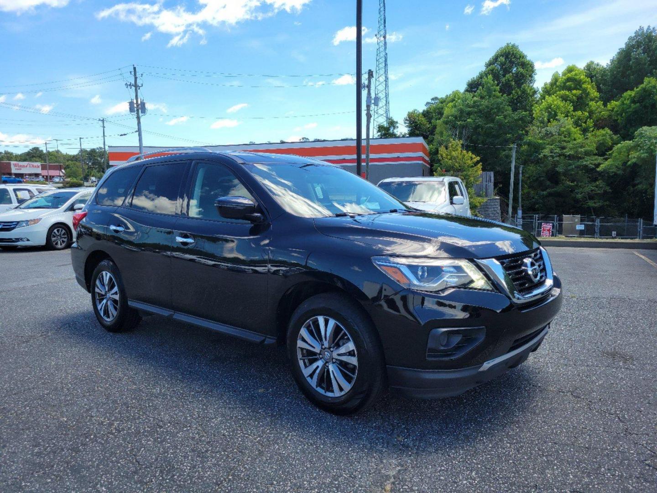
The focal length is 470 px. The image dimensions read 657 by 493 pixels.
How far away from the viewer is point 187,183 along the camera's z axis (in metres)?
3.96

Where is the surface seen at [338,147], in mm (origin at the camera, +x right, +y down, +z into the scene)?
(655, -6593, 31078)

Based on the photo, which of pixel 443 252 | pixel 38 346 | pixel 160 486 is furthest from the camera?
pixel 38 346

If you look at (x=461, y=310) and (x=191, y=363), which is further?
(x=191, y=363)

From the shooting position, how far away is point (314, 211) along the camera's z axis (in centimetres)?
337

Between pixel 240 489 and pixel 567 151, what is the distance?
53307 millimetres

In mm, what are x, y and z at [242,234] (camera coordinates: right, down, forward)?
(-627, -88, 3377)

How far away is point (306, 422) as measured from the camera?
9.37 feet

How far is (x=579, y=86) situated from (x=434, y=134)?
2066 centimetres

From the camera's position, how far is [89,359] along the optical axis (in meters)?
3.99

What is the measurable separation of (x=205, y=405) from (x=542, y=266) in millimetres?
2463

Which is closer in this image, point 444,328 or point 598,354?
point 444,328

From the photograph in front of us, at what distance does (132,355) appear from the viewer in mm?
4078

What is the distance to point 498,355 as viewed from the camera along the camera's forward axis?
2705mm

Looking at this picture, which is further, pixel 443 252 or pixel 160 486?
pixel 443 252

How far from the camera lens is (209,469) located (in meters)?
2.39

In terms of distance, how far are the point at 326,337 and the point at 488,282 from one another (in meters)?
1.02

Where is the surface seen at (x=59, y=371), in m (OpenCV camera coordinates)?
(-2.16, 1.00, 3.73)

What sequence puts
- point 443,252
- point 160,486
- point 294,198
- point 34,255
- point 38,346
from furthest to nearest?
point 34,255 → point 38,346 → point 294,198 → point 443,252 → point 160,486

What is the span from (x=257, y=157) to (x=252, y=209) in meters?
0.84

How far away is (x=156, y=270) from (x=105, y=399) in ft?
3.85

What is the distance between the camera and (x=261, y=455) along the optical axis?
2502 mm

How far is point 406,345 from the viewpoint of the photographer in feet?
8.52
